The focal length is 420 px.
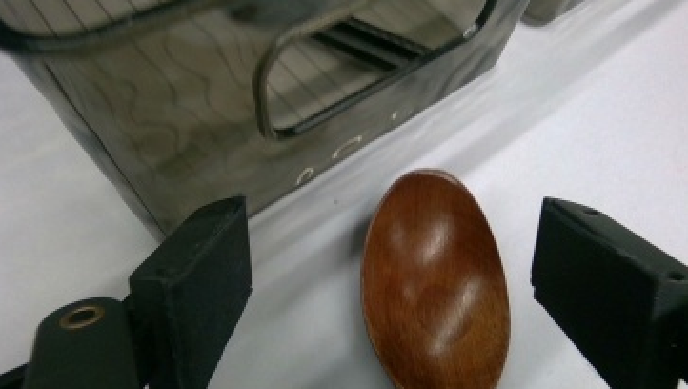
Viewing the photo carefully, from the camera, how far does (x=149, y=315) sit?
0.063m

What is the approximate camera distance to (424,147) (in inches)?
6.10

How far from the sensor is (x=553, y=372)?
0.120 m

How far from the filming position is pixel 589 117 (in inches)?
6.60

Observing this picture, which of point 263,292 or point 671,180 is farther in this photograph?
point 671,180

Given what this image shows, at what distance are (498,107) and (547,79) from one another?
3.1 cm

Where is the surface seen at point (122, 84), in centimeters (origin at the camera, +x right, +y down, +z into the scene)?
(-3.6, -1.8, 6.8)

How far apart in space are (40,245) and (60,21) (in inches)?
3.82

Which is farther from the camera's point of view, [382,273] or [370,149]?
[370,149]

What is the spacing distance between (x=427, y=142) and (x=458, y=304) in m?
0.065

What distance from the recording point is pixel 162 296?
6.2 cm

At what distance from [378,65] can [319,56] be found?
25 mm

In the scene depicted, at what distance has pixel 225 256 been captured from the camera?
0.260 feet

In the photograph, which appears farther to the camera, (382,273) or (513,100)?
(513,100)

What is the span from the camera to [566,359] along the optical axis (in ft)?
0.401

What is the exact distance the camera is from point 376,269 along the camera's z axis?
0.117m

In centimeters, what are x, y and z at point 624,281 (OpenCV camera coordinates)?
(4.7, 1.5, 6.8)

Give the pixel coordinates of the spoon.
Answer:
(439, 298)
